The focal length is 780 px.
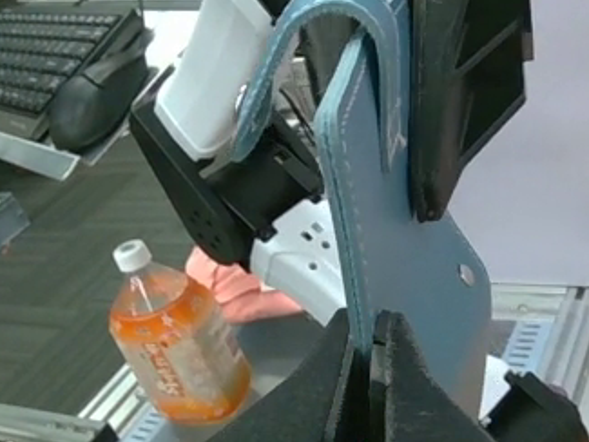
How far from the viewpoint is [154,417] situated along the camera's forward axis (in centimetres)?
85.5

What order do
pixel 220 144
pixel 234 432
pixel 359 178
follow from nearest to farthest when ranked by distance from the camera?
pixel 234 432
pixel 359 178
pixel 220 144

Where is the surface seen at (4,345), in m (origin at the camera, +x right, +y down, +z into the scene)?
(-1.004, 0.438, 2.897)

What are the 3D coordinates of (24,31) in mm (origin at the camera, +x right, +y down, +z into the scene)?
(-260, -185, 808)

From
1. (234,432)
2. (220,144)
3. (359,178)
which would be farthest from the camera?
(220,144)

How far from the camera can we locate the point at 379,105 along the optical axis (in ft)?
0.525

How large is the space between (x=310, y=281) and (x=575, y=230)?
13.95 inches

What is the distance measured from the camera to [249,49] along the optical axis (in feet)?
1.399

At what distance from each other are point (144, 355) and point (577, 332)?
1.382ft

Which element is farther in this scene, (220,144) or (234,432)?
(220,144)

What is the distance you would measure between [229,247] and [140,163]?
11.904ft

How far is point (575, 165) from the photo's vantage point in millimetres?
714

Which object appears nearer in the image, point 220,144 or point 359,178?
point 359,178

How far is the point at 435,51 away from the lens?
18.4 centimetres

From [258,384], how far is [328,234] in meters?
0.344

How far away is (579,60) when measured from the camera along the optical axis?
65.5cm

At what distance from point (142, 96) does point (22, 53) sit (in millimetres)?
229

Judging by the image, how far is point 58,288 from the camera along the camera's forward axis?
10.354 ft

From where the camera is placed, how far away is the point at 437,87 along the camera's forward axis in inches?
7.15

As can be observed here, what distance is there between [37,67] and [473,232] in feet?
1.485

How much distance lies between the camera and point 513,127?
0.726 meters

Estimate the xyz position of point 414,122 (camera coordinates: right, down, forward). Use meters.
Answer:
(0.028, -0.023, 0.181)
